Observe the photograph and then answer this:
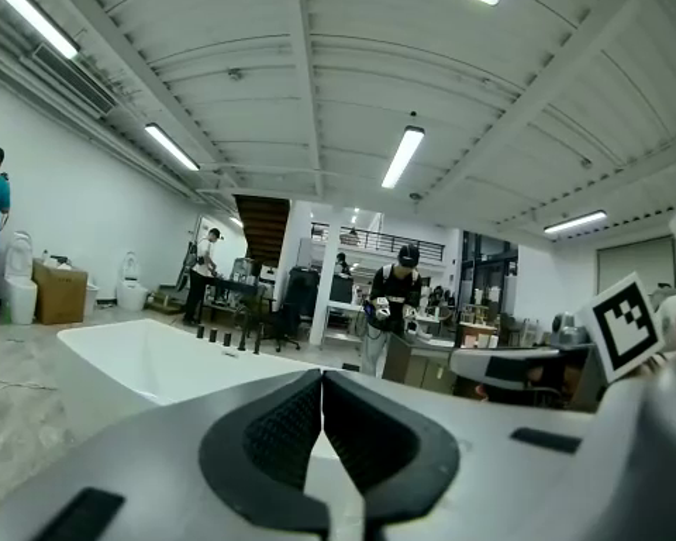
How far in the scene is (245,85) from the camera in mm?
1653

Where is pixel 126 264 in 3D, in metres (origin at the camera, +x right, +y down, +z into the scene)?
(-3.844, -0.101, 2.834)

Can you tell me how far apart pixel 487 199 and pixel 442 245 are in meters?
2.845

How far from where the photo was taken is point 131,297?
9.239ft

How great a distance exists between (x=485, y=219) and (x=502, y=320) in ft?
9.285

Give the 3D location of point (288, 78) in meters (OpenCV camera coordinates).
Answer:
(-0.446, -1.854, 1.588)

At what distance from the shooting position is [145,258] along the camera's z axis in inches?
134.80

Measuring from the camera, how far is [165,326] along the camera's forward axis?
121.0cm

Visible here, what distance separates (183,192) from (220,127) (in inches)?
92.17

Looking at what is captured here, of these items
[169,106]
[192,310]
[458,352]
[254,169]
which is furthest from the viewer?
[254,169]

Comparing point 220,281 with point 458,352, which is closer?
point 458,352

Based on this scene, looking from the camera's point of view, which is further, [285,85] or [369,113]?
[369,113]

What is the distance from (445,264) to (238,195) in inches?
232.04

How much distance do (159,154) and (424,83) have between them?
4436 mm

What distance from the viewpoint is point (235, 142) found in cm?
272.9

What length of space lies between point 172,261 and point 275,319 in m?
3.335

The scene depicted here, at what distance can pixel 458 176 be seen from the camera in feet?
8.289

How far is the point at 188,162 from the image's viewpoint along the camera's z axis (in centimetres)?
263.5

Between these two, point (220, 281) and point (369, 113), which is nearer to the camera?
point (369, 113)

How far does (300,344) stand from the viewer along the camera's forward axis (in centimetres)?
352.4

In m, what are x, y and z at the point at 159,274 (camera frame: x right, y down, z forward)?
(-4.026, 0.095, 3.911)

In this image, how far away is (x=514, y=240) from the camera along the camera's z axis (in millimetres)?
4118

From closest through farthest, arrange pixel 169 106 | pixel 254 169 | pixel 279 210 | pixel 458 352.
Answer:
1. pixel 458 352
2. pixel 169 106
3. pixel 254 169
4. pixel 279 210
